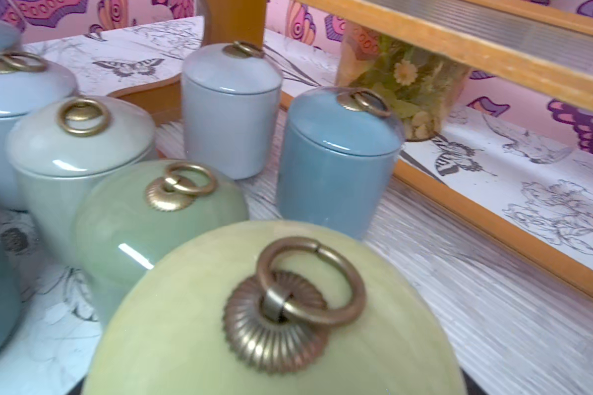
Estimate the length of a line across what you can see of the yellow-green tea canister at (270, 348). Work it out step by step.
Actual size ≈ 7.8 cm
Edge pixels: (97, 348), (451, 348)
Size in the image = 451 - 97 = 354 px
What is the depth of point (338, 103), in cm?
20.2
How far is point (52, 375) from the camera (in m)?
0.165
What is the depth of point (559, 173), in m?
0.384
